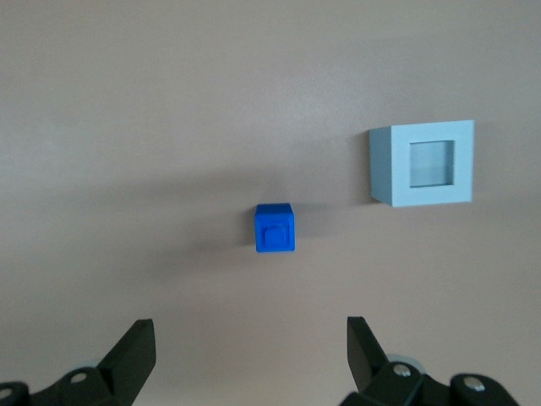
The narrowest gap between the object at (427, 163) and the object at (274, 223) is 4 in.
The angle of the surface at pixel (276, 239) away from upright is 84°.
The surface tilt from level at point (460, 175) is 2°.
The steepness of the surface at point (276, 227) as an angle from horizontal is 14°.
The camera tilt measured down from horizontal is 81°.
